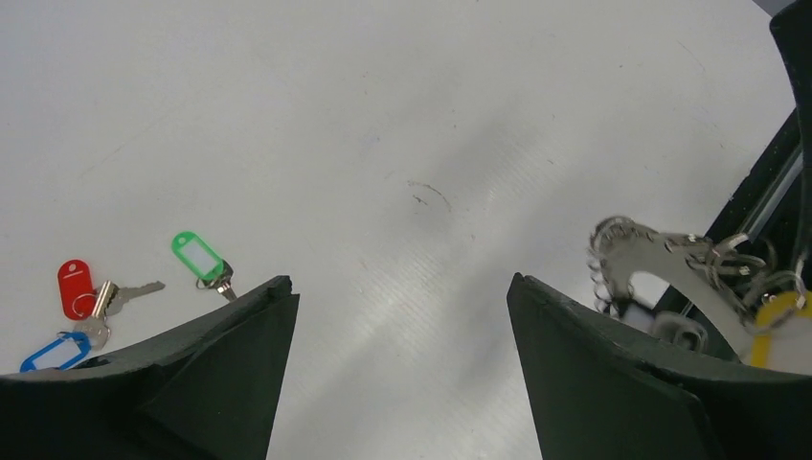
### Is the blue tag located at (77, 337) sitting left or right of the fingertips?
Left

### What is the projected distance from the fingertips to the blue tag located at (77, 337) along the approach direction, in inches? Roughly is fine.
2 inches

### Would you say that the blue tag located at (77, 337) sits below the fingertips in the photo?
Yep

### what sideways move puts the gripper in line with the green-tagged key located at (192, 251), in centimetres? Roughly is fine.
18 centimetres left

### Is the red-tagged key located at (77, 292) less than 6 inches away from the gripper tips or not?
Nope

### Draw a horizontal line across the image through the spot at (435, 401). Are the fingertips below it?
Nope

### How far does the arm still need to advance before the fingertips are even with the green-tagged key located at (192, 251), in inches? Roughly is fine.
5 inches

